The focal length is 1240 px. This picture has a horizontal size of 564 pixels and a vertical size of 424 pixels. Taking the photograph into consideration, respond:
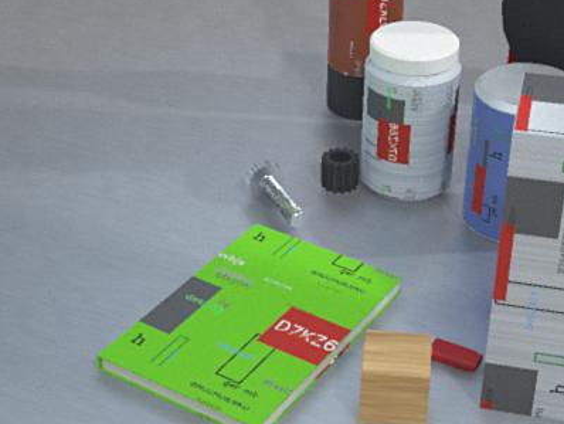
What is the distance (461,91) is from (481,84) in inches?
8.99

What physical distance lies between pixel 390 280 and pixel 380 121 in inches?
5.05

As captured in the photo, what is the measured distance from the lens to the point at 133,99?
3.458ft

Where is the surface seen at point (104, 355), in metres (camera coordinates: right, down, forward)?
(-0.108, 0.087, 0.756)

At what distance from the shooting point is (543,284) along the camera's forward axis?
2.215 ft

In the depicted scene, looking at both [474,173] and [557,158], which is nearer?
[557,158]

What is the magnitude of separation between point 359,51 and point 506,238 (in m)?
0.360

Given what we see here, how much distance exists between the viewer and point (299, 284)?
0.816 meters

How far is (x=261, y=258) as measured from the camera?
84.1 cm

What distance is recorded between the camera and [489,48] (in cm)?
113.7

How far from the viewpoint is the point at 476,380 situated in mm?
754

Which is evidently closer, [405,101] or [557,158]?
[557,158]

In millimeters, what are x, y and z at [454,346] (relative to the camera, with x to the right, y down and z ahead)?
(107, 83, 770)

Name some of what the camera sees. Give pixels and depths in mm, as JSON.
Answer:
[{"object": "bolt", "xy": [271, 187], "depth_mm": 902}, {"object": "plug", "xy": [455, 355], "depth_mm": 763}, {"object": "book", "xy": [251, 329], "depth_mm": 777}]

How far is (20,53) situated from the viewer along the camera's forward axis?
112.8cm

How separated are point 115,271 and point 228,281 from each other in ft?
0.274

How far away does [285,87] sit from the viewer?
1074 millimetres
